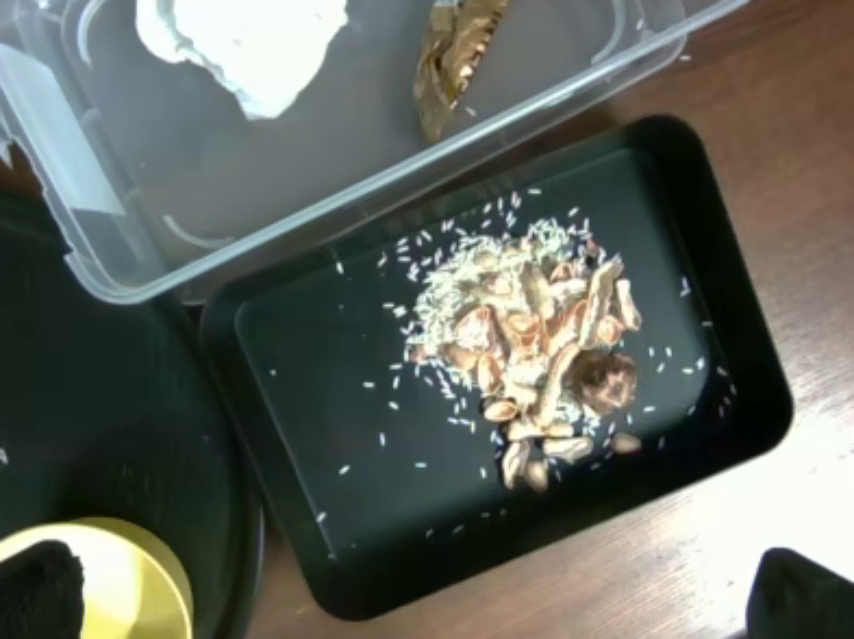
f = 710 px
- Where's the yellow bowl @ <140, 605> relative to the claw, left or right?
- left
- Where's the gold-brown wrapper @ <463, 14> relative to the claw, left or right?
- right
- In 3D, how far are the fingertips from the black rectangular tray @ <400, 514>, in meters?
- roughly 0.312 meters
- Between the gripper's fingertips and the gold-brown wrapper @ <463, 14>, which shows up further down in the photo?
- the gripper's fingertips
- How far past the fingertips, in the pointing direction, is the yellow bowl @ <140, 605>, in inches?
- roughly 8.5 inches
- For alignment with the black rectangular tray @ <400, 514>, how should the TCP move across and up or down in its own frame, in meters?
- left by 0.007 meters; down by 0.191 meters
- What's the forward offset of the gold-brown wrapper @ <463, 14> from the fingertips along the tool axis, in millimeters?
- roughly 317 millimeters
